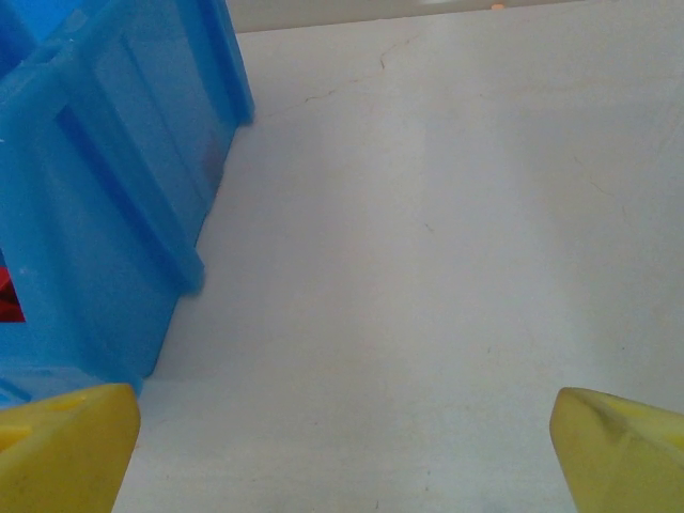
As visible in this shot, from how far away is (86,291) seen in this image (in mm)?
127

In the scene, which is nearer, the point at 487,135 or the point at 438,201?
the point at 438,201

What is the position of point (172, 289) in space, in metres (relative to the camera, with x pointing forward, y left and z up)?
(0.189, 0.076, -0.015)

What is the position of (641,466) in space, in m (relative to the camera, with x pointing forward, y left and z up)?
(0.068, -0.050, -0.034)

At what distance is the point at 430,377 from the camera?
0.527ft

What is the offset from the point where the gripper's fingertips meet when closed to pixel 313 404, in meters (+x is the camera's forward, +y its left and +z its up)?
(0.066, 0.011, -0.023)

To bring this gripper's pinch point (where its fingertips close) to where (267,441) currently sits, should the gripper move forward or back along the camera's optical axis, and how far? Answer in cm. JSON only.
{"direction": "forward", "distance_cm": 5.9}

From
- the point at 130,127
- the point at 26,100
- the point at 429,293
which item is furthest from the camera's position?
the point at 429,293

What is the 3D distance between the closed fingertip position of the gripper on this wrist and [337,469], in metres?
0.064

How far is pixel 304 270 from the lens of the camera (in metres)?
0.200

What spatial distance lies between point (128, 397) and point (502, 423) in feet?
0.397

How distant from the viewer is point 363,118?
0.893 feet

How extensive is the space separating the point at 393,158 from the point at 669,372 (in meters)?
0.162

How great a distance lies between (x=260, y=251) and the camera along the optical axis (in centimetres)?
21.1

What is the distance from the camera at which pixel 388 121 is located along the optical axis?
267 millimetres

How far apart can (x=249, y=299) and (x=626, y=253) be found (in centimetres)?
17.0

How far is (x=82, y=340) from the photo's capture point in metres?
0.121

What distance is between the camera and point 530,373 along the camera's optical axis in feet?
0.515

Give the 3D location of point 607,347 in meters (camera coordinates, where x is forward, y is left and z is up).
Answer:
(0.159, -0.102, -0.035)

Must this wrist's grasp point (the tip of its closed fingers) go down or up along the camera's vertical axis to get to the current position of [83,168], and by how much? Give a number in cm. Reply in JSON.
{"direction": "up", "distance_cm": 6.1}

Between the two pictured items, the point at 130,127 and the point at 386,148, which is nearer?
the point at 130,127

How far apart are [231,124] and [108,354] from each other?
18.3 cm

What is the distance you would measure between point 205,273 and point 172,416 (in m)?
0.069

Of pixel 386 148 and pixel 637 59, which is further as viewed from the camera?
pixel 637 59

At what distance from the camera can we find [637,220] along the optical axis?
0.195 meters

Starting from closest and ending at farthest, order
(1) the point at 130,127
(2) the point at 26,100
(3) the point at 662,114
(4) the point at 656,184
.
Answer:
(2) the point at 26,100 → (1) the point at 130,127 → (4) the point at 656,184 → (3) the point at 662,114

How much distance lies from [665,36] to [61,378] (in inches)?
15.75
